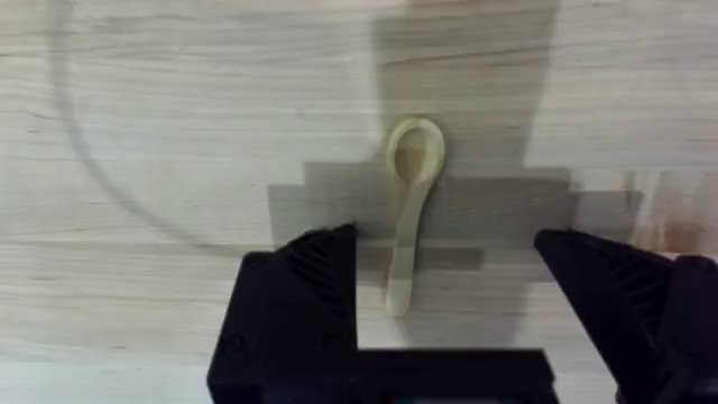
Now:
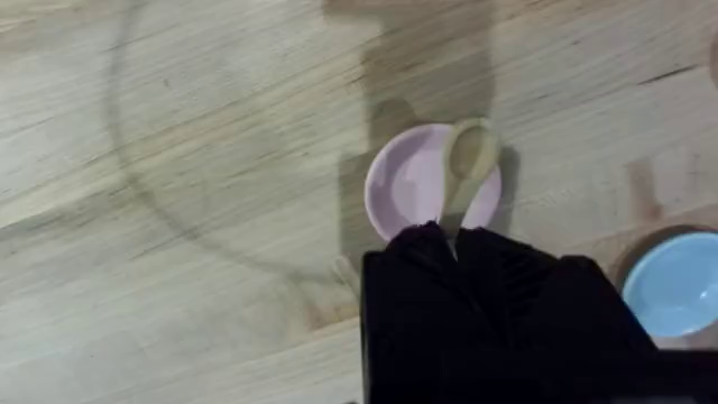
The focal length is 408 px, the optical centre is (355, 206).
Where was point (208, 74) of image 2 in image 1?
out of view
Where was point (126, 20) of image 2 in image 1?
out of view
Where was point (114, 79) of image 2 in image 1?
out of view
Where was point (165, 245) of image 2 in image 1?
[451, 60]
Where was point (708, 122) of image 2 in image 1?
out of view
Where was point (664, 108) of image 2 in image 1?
out of view
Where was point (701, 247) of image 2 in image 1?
out of view
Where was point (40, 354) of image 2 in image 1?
[179, 157]
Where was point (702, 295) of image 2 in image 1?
out of view
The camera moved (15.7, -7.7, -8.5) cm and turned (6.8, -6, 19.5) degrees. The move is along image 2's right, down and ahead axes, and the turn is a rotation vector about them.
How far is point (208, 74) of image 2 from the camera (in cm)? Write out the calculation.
Match in image 1: out of view, so can't triangulate
Depth ≈ 22.1 cm
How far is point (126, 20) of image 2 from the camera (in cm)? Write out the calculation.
Match in image 1: out of view, so can't triangulate
Depth ≈ 21.0 cm
